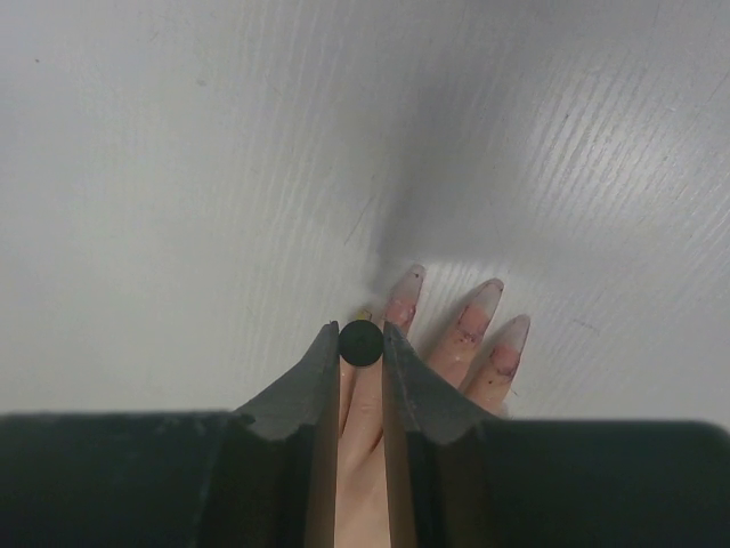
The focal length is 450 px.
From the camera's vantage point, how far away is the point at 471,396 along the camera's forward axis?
0.177 m

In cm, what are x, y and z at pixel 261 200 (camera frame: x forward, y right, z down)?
(17.9, -4.2, -3.2)

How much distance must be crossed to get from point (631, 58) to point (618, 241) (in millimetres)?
57

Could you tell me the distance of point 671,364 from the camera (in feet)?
0.548

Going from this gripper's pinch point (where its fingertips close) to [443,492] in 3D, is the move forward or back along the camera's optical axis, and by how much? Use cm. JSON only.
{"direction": "back", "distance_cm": 10.0}

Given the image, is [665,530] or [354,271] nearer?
[665,530]

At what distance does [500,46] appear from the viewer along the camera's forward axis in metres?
0.135

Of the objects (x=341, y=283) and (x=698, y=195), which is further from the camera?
(x=341, y=283)

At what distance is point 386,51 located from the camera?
144 mm

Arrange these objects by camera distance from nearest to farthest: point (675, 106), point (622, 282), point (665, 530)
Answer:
point (665, 530) < point (675, 106) < point (622, 282)

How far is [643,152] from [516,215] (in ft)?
0.139

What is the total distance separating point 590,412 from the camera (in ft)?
0.608

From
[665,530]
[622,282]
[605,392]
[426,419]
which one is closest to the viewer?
[665,530]

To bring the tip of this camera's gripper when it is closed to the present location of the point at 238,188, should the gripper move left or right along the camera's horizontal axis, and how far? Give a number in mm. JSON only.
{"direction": "left", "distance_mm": 50}

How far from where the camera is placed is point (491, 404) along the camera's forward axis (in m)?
0.175

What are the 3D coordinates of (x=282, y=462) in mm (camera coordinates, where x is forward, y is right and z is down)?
(47, -9, 19)

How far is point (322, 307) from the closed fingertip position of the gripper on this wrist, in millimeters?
50

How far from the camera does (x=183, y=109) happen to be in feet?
0.558

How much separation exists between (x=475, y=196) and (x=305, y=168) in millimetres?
64

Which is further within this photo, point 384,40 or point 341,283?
point 341,283

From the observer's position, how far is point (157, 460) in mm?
32

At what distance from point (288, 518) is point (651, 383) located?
0.168 m

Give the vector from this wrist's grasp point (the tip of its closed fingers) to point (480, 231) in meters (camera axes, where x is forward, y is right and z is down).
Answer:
(0.013, 0.043, -0.035)

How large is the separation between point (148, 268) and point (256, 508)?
197mm

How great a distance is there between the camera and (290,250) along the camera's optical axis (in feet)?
0.612

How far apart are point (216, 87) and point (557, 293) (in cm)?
14.8

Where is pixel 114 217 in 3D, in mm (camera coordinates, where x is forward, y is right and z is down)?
(203, -116, -29)
